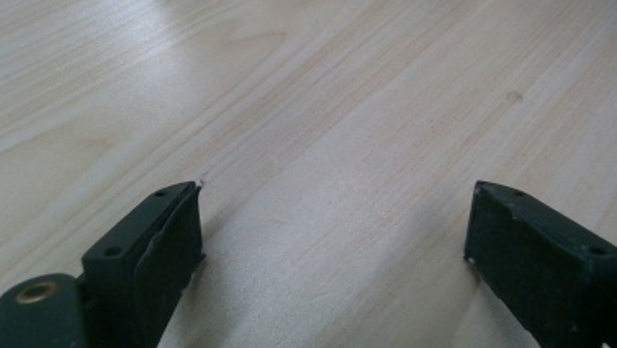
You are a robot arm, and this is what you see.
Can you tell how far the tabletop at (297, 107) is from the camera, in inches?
5.2 inches

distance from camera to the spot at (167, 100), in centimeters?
13.1 centimeters

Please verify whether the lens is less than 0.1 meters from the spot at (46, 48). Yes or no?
no

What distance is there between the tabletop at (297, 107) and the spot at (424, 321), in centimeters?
8.2 centimeters

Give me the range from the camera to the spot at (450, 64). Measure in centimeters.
14.4 centimeters

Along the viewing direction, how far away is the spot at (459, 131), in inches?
5.0 inches

